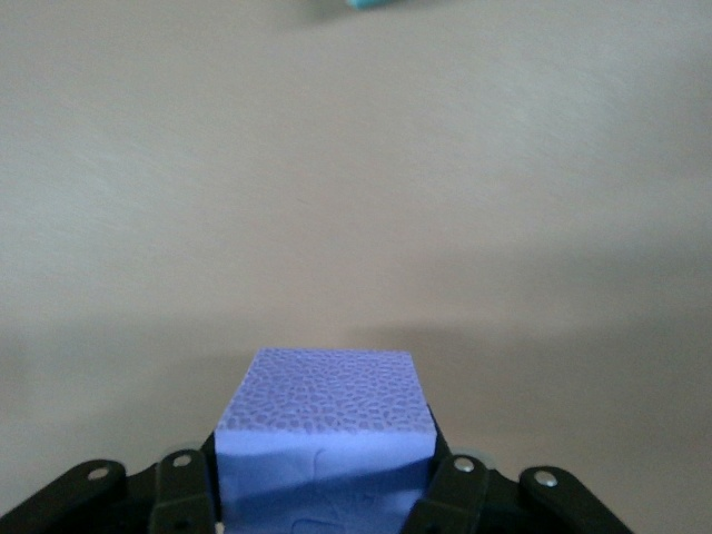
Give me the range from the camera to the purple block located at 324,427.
around 11.5 centimetres
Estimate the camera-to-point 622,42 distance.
around 23.8 centimetres
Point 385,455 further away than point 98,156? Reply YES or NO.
NO
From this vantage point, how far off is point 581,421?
around 26.0 centimetres
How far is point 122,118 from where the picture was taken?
around 23.4 centimetres
